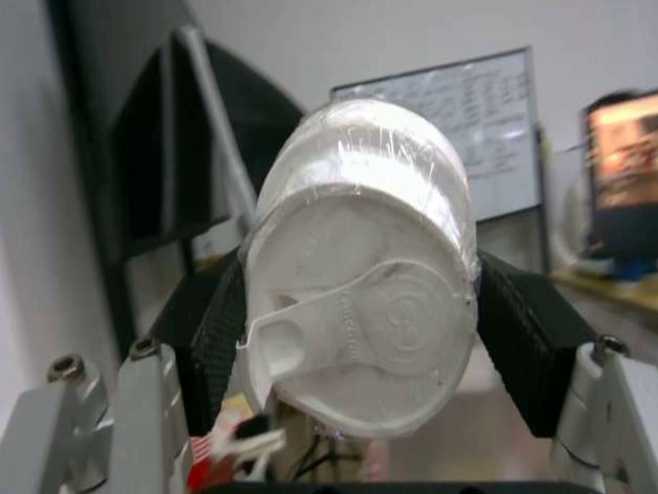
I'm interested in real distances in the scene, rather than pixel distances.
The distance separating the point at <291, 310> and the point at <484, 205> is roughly 9 feet.
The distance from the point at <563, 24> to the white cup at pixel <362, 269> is 10 feet.
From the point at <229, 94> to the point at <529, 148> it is 7 feet.
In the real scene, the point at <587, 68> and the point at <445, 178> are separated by 11 feet, point to point.
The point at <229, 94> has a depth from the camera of 4 feet.
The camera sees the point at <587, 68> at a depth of 8 feet.
